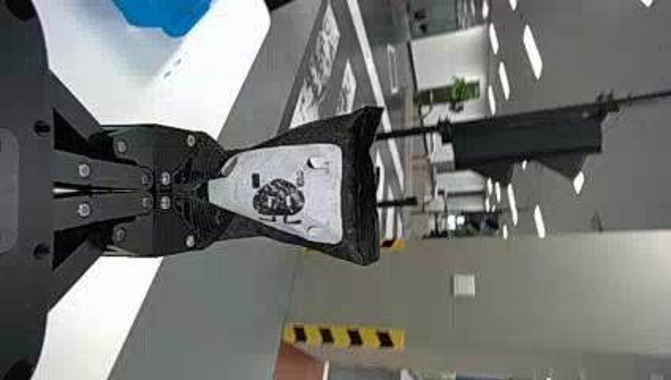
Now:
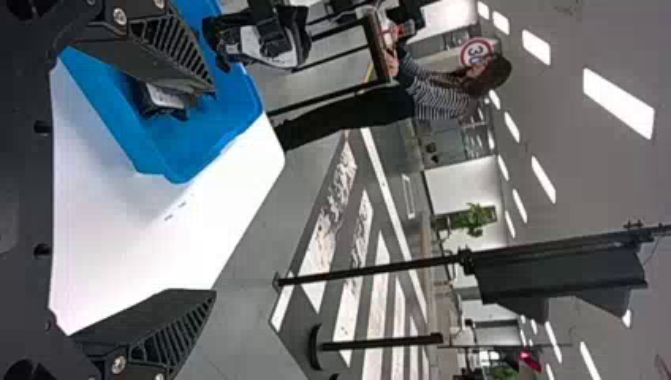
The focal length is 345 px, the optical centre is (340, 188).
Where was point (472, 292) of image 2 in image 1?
[447, 166]
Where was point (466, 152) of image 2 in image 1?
[456, 20]
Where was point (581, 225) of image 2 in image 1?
[559, 100]
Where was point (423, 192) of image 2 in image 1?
[408, 66]
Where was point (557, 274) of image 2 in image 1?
[526, 142]
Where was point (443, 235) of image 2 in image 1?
[425, 110]
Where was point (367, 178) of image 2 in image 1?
[351, 48]
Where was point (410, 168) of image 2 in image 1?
[397, 37]
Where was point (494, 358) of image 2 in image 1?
[460, 223]
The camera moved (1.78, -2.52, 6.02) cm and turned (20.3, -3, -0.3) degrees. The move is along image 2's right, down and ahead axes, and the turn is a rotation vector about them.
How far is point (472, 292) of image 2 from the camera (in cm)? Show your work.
Match in image 1: (447, 166)
Lens distortion: small
With the camera's turn undone = (447, 166) rotated by (-20.3, 3, 0.3) degrees = (472, 293)
Shift in y = 293 - 292 = 1 px, too small to triangulate
Depth by eye ≈ 786.7 cm
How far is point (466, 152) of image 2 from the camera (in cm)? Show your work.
Match in image 1: (456, 20)
Lens distortion: small
With the camera's turn undone = (456, 20) rotated by (-20.3, 3, 0.3) degrees = (465, 153)
Shift in x = 465 - 466 = -1 px, too small to triangulate
Depth by eye ≈ 789.4 cm
